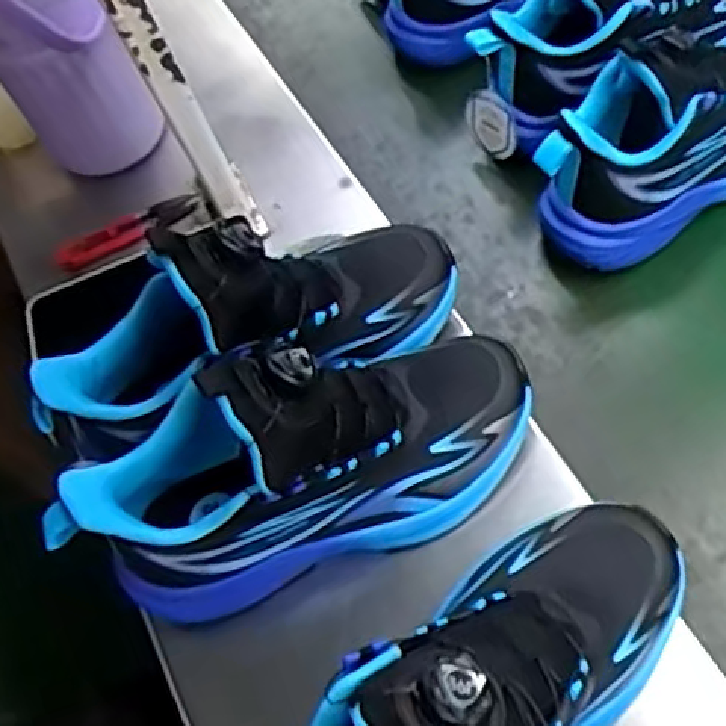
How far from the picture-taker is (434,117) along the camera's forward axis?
2.221 ft

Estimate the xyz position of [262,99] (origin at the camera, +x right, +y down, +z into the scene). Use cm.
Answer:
(-7.8, -20.7, 69.1)

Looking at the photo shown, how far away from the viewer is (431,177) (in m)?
0.641

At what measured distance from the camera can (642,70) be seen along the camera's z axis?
0.482 m

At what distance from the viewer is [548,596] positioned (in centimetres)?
39.4

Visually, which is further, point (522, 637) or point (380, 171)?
point (380, 171)

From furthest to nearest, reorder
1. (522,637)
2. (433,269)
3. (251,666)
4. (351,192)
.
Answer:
(351,192) > (251,666) > (433,269) > (522,637)

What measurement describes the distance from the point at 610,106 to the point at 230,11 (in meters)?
0.395

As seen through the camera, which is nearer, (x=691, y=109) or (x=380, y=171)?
(x=691, y=109)

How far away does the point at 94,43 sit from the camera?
1.805 feet

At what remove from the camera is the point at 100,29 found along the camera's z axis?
54.1 centimetres

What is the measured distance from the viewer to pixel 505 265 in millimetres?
579

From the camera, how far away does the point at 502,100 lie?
582mm

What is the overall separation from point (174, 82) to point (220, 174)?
0.092 m

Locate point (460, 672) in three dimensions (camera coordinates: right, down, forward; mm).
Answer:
(37, 113, 332)

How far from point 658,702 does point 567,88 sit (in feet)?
1.192

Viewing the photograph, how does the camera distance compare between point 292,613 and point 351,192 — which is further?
point 351,192

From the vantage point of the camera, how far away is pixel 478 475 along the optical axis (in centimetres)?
46.3

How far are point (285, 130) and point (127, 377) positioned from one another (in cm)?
25.5

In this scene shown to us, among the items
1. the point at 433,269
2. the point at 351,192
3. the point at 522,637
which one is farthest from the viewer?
the point at 351,192

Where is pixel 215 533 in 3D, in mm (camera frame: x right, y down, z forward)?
(-67, 77, 420)

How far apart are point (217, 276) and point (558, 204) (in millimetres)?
218

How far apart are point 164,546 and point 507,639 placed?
164 mm
